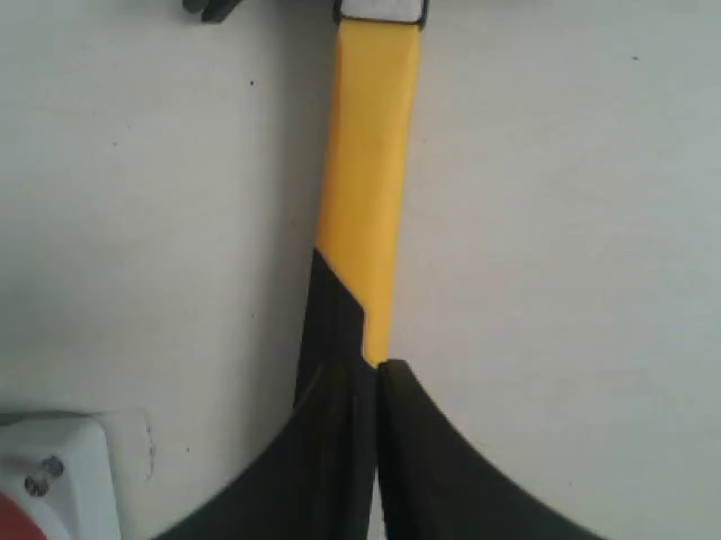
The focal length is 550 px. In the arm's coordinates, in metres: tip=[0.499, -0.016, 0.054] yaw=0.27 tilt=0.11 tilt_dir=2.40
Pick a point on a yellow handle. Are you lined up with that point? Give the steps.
Yellow handle: pixel (371, 169)
Where the gripper would land: (371, 316)
Gap right in the picture ≈ -0.001 m
Gap up in the picture ≈ 0.044 m
Picture right, in the arm's axes = (cos(yaw), sin(yaw)) = (cos(0.27), sin(0.27)) = (0.964, 0.267)
Picture up, in the arm's axes = (-sin(yaw), cos(yaw)) = (-0.267, 0.964)
Move = gap right × picture right + gap up × picture up = -0.001 × (0.964, 0.267) + 0.044 × (-0.267, 0.964) = (-0.013, 0.042) m
Target = tip + move = (0.499, -0.016) + (-0.013, 0.042) = (0.486, 0.026) m
Length of the move = √((-0.013)² + 0.042²) = 0.044 m
Lined up (within 0.02 m)? 0.044 ≥ 0.02, so no
